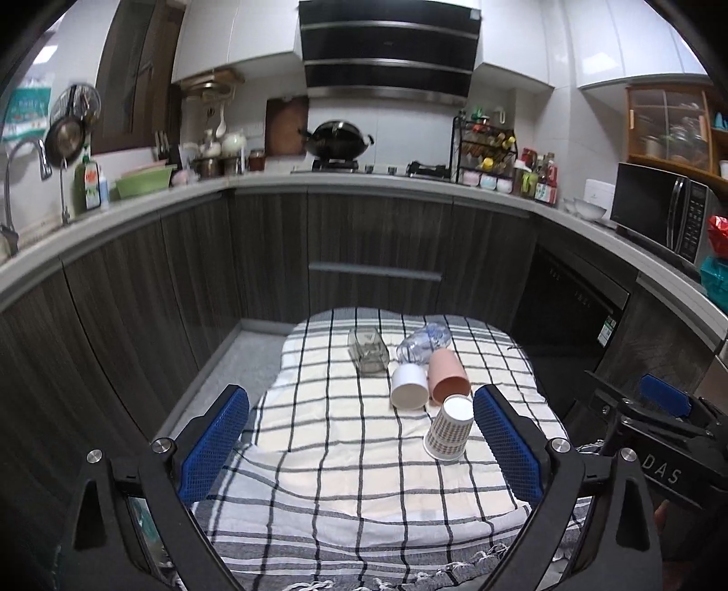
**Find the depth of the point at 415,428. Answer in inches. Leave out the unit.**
17.3

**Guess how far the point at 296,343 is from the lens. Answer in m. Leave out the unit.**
0.634

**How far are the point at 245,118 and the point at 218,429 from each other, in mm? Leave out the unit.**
1878

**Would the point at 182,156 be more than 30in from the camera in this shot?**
yes

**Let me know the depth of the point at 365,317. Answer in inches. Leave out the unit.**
29.5

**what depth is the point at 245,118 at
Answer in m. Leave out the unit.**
1.338

